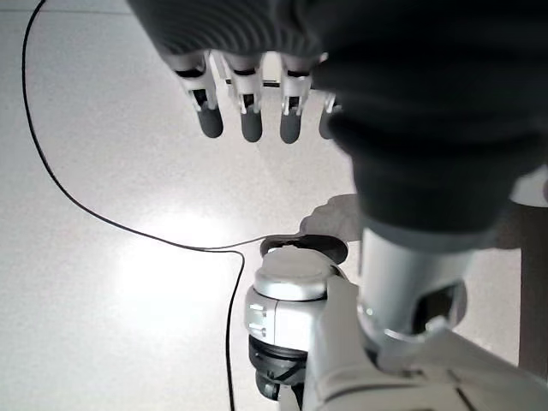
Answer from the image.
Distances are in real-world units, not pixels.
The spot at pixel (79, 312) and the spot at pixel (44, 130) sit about 43.3 cm from each other.
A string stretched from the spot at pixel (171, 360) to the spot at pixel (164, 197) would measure 36.2 cm.
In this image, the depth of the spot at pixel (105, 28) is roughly 64.7 cm.
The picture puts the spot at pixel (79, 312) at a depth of 59.7 cm.
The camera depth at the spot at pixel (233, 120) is 62.5 cm.
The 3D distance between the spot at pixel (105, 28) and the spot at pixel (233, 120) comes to 38.6 cm.
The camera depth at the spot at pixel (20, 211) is 61.8 cm.
